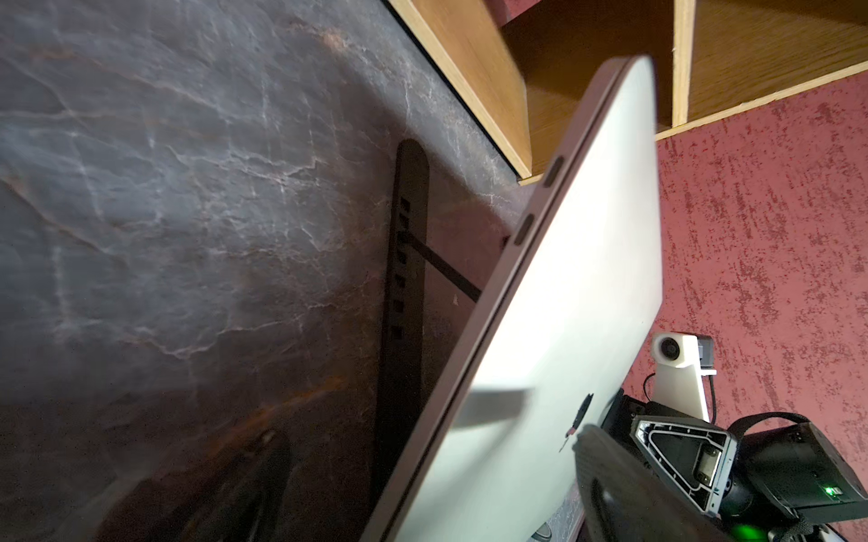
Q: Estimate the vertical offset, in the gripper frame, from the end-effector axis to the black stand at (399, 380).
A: Shift 3.6 cm down.
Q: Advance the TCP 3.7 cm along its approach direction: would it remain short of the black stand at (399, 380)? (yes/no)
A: Yes.
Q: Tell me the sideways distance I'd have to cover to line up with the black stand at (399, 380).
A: Around 1.7 cm to the left.
